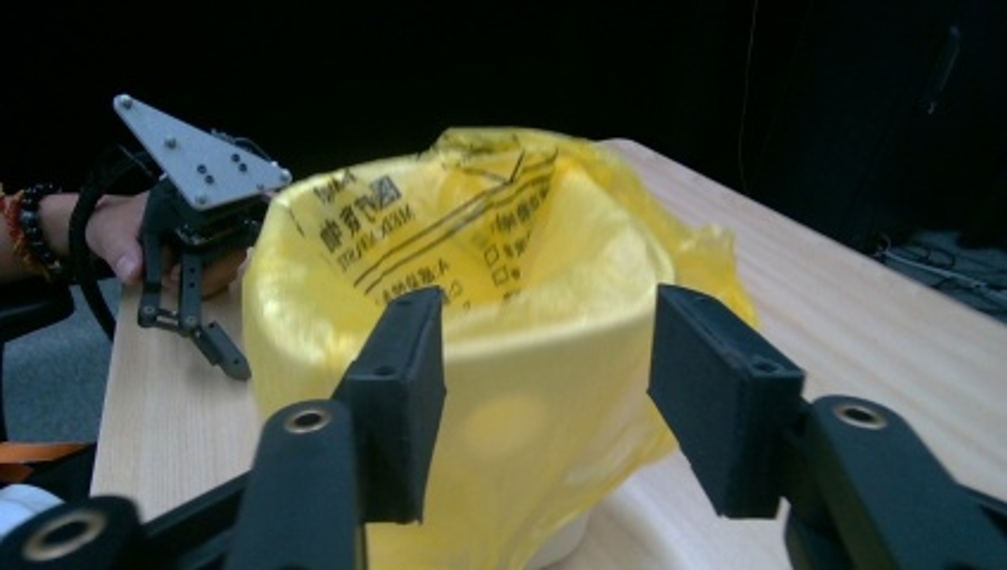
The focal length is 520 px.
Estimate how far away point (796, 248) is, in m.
0.48
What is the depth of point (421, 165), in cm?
21.6
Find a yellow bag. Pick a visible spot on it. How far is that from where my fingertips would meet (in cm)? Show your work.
Where the fingertips would meet: at (543, 314), depth: about 11.2 cm
Yellow bag: at (511, 217), depth: about 21.9 cm
Forward = object depth - fingertip depth = 21.9 - 11.2 = 10.7 cm
Right of the fingertips: about -0.5 cm
Down from the fingertips: about -3.5 cm
Distance = sqrt(forward^2 + right^2 + down^2) = sqrt(10.7^2 + (-0.5)^2 + (-3.5)^2) = 11.3 cm
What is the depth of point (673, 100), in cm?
149.2
